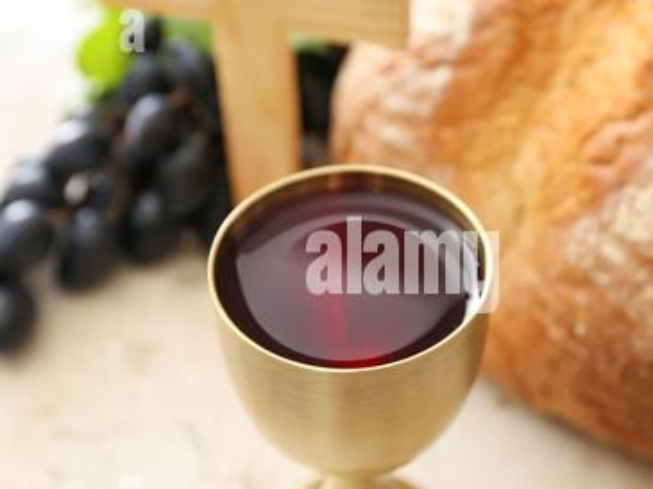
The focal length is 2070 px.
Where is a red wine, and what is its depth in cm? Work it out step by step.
Location: (347, 300)
Endpoints: (217, 273), (476, 283)
Span in pixels = √((476 - 217)² + (283 - 273)²) = 259 px
Physical span ≈ 6.4 cm
Depth = focal length × physical span / span in pixels = 2070 × 6.4 / 259 = 51.2 cm
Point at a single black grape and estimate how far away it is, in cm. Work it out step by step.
Location: (185, 178)
Endpoints: (174, 217), (197, 135)
Span in pixels = √((197 - 174)² + (217 - 135)²) = 85 px
Physical span ≈ 2.6 cm
Depth = focal length × physical span / span in pixels = 2070 × 2.6 / 85 = 63.3 cm
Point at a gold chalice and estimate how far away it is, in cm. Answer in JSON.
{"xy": [355, 398], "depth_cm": 48.9}
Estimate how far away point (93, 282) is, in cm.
64.8
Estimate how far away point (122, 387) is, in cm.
62.5
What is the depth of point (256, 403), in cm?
50.7
